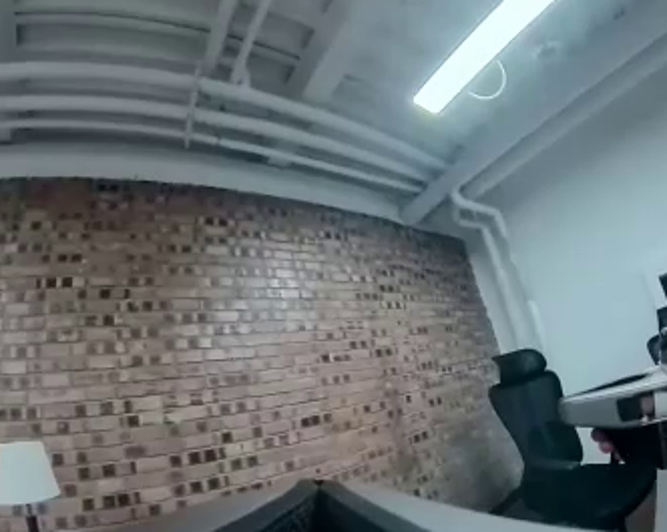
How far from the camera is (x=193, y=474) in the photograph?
925 mm

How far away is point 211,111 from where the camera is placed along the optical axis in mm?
1421

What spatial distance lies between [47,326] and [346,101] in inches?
85.25

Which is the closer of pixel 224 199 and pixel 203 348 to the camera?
pixel 203 348

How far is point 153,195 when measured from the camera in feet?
4.769

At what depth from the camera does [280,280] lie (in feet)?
5.260

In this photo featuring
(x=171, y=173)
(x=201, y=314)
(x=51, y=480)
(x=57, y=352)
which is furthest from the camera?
(x=171, y=173)

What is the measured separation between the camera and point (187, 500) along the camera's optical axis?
85.8cm

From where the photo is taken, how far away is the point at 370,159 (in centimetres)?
198.4

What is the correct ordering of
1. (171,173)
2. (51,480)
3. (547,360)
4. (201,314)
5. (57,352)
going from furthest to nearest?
(547,360)
(171,173)
(201,314)
(57,352)
(51,480)

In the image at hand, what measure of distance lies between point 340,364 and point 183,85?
1.580 metres

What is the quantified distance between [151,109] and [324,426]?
174.8 centimetres

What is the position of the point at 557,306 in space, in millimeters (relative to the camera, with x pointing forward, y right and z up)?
(2028, 1715, -241)

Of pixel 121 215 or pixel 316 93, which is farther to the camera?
pixel 316 93

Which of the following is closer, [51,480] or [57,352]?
[51,480]

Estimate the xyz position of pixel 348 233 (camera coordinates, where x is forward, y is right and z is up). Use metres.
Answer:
(2.068, 0.102, 0.219)

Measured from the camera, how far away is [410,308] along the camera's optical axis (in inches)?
80.67

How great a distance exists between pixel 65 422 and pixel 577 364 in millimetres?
3021

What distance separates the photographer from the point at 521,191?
238.1cm

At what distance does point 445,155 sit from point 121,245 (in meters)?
2.631

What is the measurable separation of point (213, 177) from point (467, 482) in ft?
8.232

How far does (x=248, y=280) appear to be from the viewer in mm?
1500

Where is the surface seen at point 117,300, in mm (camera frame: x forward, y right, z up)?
(1117, -924, -114)
